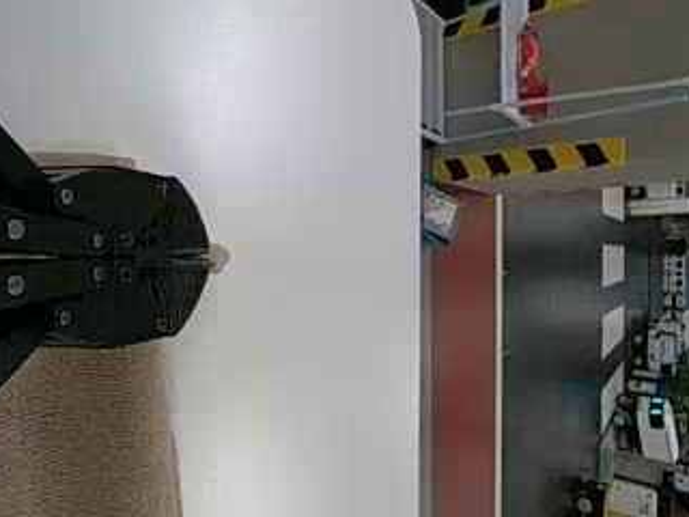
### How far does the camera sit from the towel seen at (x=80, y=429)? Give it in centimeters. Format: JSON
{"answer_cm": 21}

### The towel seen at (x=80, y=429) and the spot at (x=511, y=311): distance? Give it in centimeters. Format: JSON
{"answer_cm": 314}

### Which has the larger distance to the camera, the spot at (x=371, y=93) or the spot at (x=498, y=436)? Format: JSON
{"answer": "spot at (x=498, y=436)"}

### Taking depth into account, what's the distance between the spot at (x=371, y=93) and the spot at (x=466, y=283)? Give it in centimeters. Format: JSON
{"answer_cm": 221}

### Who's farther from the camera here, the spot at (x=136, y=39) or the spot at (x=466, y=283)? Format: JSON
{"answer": "spot at (x=466, y=283)"}

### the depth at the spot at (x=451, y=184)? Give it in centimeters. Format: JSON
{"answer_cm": 227}

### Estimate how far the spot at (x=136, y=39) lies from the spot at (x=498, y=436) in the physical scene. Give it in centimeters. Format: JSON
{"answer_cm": 312}

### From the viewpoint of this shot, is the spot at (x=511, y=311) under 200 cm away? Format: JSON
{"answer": false}

